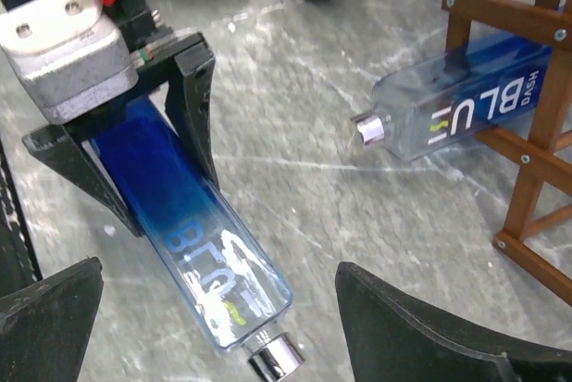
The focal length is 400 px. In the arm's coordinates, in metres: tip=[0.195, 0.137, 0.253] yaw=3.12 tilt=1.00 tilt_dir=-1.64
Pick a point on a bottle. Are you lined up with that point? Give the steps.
Bottle: pixel (202, 240)
Where the gripper would land if lowered straight down: (210, 271)
Gap right in the picture ≈ -0.005 m
Gap up in the picture ≈ 0.020 m
Picture right, in the arm's axes = (cos(yaw), sin(yaw)) = (cos(3.12), sin(3.12)) = (-1.000, 0.022)
Picture up, in the arm's axes = (-sin(yaw), cos(yaw)) = (-0.022, -1.000)
Move = gap right · picture right + gap up · picture up = -0.005 · (-1.000, 0.022) + 0.020 · (-0.022, -1.000) = (0.005, -0.020) m
New position = tip + move = (0.195, 0.137) + (0.005, -0.020) = (0.200, 0.117) m
Distance to move = √(0.005² + (-0.020)²) = 0.021 m
Lined up (within 0.02 m)? 0.021 ≥ 0.02, so no
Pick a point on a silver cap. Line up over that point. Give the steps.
Silver cap: pixel (275, 361)
Where the gripper would land if lowered straight down: (210, 271)
Gap right in the picture ≈ 0.038 m
Gap up in the picture ≈ -0.051 m
Picture right, in the arm's axes = (cos(yaw), sin(yaw)) = (cos(3.12), sin(3.12)) = (-1.000, 0.022)
Picture up, in the arm's axes = (-sin(yaw), cos(yaw)) = (-0.022, -1.000)
Move = gap right · picture right + gap up · picture up = 0.038 · (-1.000, 0.022) + (-0.051) · (-0.022, -1.000) = (-0.037, 0.052) m
New position = tip + move = (0.195, 0.137) + (-0.037, 0.052) = (0.158, 0.189) m
Distance to move = √((-0.037)² + 0.052²) = 0.064 m
Already lined up (within 0.02 m)? 0.064 ≥ 0.02, so no
